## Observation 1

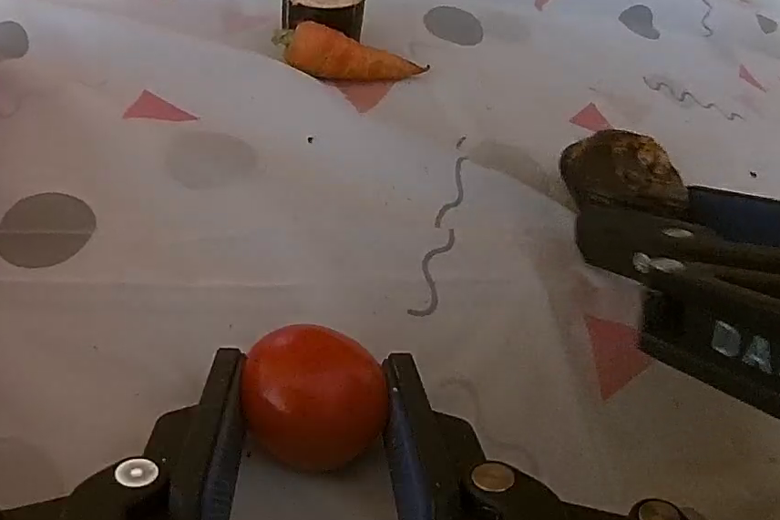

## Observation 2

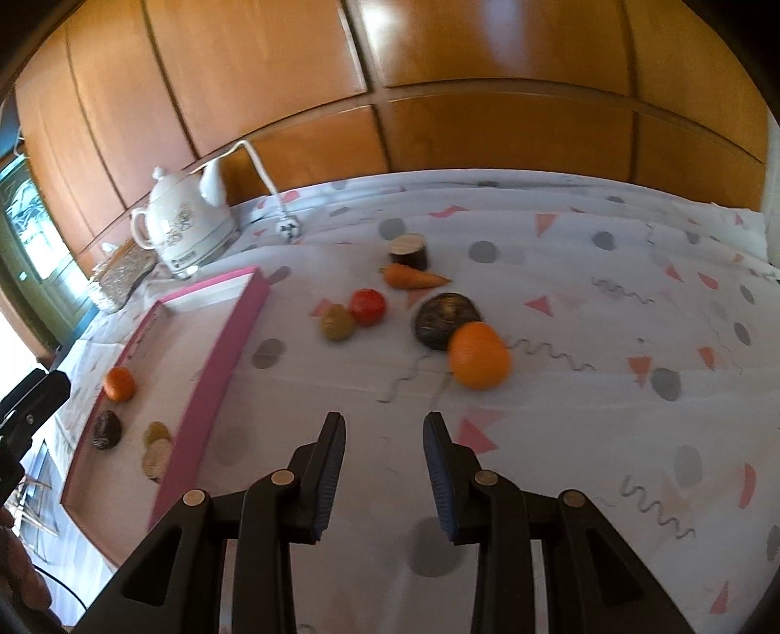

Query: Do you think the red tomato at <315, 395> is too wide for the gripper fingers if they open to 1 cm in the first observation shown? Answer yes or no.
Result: yes
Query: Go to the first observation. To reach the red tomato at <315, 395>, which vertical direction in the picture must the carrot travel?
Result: down
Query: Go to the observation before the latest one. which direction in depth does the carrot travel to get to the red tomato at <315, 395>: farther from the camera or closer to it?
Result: closer
